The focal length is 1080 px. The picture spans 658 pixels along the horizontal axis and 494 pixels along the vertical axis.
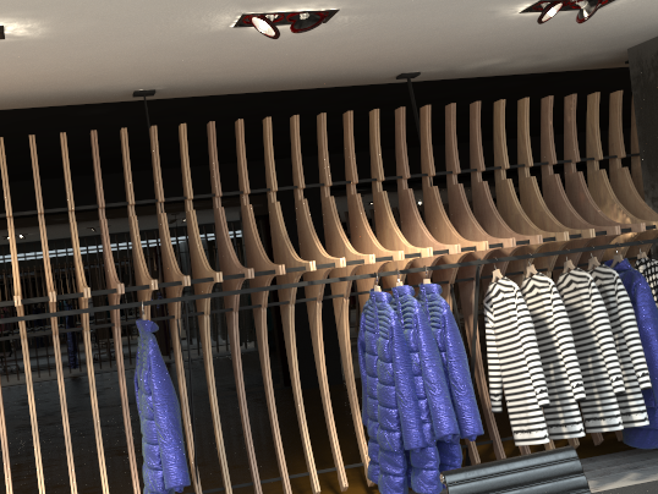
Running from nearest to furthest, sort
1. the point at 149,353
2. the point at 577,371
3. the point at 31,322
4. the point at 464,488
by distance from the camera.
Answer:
the point at 464,488, the point at 149,353, the point at 577,371, the point at 31,322

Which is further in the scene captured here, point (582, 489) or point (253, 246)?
point (253, 246)

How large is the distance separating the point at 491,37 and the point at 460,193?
3.92 feet

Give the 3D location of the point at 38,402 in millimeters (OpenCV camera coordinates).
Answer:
(-3502, 1884, 13179)

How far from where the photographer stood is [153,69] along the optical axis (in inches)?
251

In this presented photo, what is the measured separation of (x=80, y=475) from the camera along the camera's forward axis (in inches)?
365

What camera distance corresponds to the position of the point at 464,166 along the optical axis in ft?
47.0

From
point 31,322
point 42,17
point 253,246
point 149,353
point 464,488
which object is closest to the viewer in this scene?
point 464,488

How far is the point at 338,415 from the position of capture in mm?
10993

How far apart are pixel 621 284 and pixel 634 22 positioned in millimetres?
1605

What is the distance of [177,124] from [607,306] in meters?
4.44

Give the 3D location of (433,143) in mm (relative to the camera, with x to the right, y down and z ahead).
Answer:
(1351, -1332, 13974)

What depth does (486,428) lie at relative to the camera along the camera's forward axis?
358 inches

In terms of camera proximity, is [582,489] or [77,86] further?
[77,86]

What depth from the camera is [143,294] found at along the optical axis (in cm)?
658

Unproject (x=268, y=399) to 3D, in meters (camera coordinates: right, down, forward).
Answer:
(-0.39, 0.98, 7.00)

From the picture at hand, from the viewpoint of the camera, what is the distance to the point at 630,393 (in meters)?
6.59

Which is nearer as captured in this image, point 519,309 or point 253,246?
point 519,309

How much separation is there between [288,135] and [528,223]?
4.58 metres

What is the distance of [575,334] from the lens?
6832 millimetres

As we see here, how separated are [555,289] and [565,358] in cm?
43

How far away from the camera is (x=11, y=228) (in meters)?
6.60

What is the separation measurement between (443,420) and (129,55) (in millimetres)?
2664
